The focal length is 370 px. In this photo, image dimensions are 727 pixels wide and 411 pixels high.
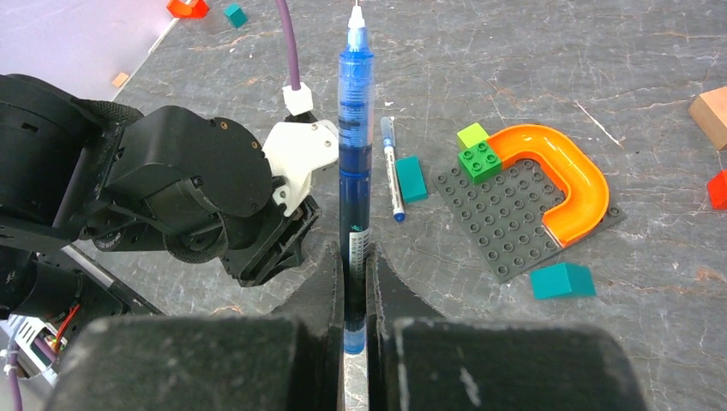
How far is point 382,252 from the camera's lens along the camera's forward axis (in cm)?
38.3

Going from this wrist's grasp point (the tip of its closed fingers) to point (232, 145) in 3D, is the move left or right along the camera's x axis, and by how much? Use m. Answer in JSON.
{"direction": "left", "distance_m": 0.068}

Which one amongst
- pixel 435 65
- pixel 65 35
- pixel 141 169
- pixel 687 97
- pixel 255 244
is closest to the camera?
pixel 141 169

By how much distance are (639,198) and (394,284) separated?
341 mm

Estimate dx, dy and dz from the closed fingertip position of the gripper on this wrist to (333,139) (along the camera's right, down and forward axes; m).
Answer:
(-0.019, -0.067, 0.129)

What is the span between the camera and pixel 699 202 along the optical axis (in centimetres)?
32.0

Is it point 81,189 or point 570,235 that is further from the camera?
point 570,235

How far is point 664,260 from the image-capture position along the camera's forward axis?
0.309 metres

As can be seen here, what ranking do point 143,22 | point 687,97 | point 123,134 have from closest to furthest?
point 123,134 → point 687,97 → point 143,22

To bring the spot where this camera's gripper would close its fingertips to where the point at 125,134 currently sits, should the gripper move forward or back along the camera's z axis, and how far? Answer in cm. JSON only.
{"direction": "forward", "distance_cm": 4.4}

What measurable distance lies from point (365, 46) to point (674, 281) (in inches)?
13.58

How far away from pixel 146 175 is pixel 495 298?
292mm

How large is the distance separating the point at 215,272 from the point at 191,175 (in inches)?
11.28

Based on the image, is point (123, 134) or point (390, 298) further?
point (123, 134)

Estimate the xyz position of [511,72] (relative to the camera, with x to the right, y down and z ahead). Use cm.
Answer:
(17.5, -15.8, 43.2)

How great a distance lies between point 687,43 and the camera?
384mm

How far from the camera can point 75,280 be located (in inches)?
18.15

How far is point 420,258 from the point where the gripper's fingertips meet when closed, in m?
0.231

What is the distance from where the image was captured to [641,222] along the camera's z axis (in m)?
0.326

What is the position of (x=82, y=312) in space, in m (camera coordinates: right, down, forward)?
(-0.344, 0.130, 0.452)

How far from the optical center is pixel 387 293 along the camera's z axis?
93 millimetres

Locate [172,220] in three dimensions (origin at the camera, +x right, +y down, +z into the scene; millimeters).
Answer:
(-103, 8, 202)

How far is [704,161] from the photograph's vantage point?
0.332 metres

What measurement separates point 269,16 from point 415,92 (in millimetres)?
322

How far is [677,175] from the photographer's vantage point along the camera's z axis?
33.4cm

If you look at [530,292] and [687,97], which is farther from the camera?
[687,97]

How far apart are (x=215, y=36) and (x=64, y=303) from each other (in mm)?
468
